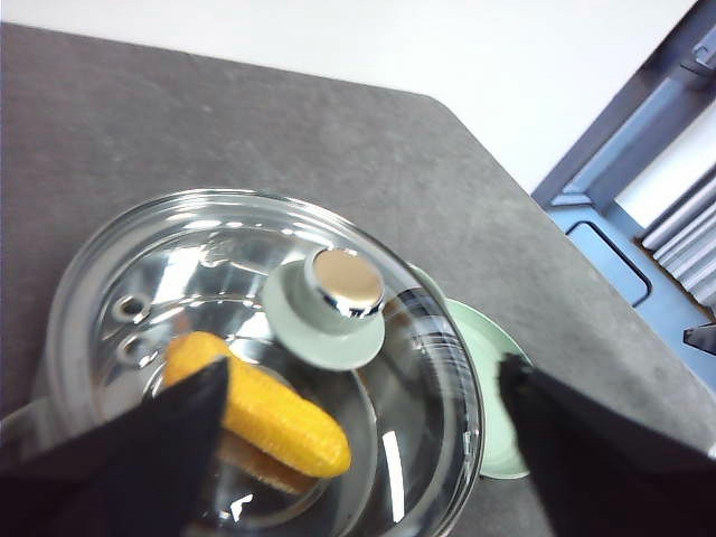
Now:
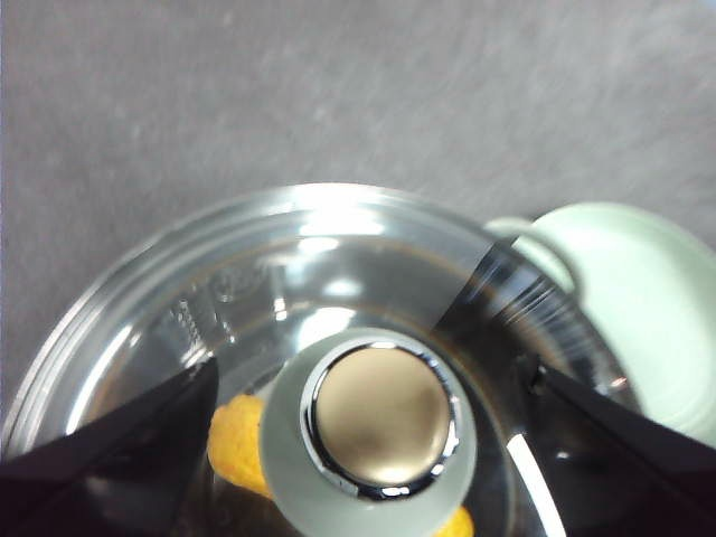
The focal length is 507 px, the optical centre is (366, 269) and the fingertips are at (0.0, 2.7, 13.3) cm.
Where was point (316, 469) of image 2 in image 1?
[307, 289]
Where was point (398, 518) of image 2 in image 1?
[339, 345]
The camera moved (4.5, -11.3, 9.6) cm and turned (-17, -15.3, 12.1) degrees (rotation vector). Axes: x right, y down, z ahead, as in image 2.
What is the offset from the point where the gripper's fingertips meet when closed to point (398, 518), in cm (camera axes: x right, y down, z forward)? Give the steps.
Same point in image 1: (339, 345)
Lens distortion: small
Corrected for the turn = (339, 345) rotated by (17, 15.3, -12.1) degrees = (477, 183)
Disparity in y = 183 - 518 = -335 px
Pixels from centre = 183 - 269 = -86 px
Depth = (focal length × move down - pixels from centre × move ahead) / disparity = (507 × (-11.3) - (-86) × 9.6) / (-335) = (-5729.1 - (-825.6)) / (-335) = -4903.5 / (-335) = 14.6 cm
Right of the camera = (x - centre x) × depth / focal length = (398 - 366) × 14.6 / 507 = 0.9 cm
Down from the camera = (y - centre y) × depth / focal length = (518 - 269) × 14.6 / 507 = 7.2 cm
From the fingertips = (right, down, depth) - fingertips = (0.9, 7.2, 14.6) - (0.0, 2.7, 13.3) = (0.9, 4.5, 1.3) cm
If I closed now, would that point be between the fingertips? no
